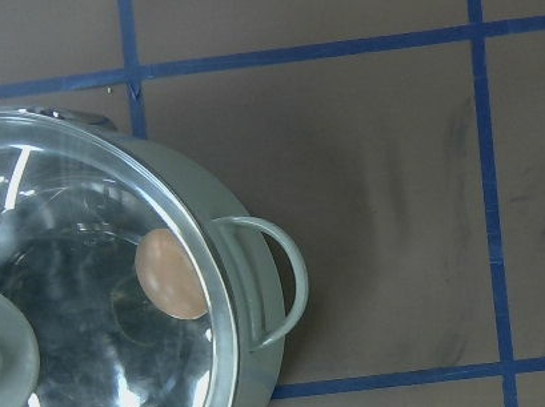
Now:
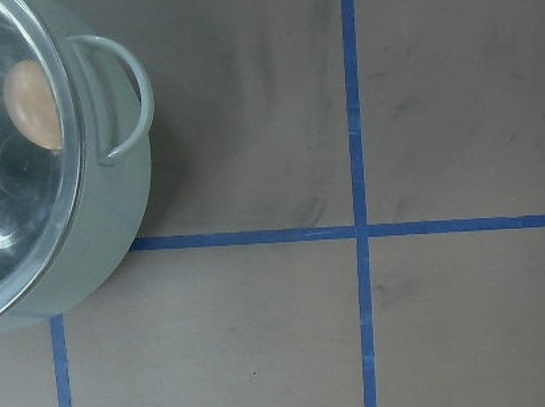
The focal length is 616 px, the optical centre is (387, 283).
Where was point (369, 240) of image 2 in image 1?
[517, 376]
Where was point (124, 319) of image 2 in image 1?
out of view
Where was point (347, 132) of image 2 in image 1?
[488, 261]
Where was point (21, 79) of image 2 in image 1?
[155, 248]
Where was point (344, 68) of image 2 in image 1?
[482, 193]
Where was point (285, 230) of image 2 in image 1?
[424, 371]
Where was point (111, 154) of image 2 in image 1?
[264, 343]
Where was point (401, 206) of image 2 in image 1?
out of view
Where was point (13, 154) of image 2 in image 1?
[142, 317]
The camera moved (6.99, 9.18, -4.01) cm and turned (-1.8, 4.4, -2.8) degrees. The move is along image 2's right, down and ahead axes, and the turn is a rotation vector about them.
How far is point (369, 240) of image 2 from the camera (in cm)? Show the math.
In image 1: (517, 376)
Lens distortion: small
Corrected for the turn = (517, 376) rotated by (1.8, -4.4, 2.8) degrees = (464, 360)
Shift in y = 360 − 240 = 120 px
Pixels from centre = 360 − 283 = 77 px
Depth = (focal length × move down − pixels from centre × move ahead) ÷ shift = (616 × 9.18 − 77 × (-4.01)) ÷ 120 = (5654.88 − (-308.77)) ÷ 120 = 5963.65 ÷ 120 = 49.7 cm
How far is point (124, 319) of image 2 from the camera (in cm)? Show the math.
In image 1: out of view, so can't triangulate
Depth by eye ≈ 48.7 cm
